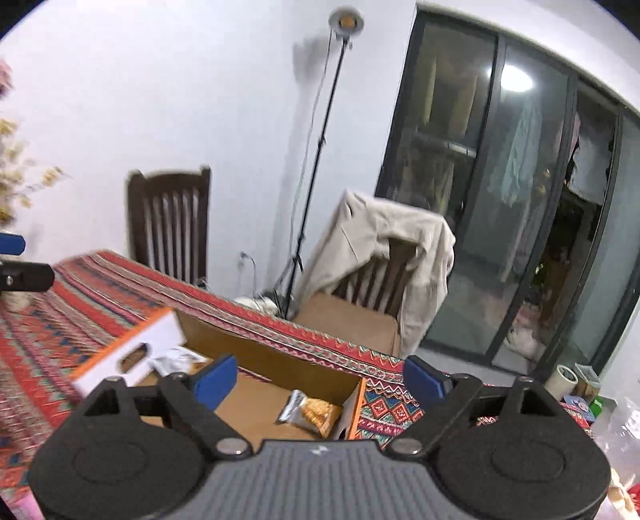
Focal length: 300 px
- farther target (the surface at (321,416), the surface at (249,39)): the surface at (249,39)
- orange snack packet pixel: (310,412)
- distance from the surface at (131,291) to the surface at (201,356): 27.8 centimetres
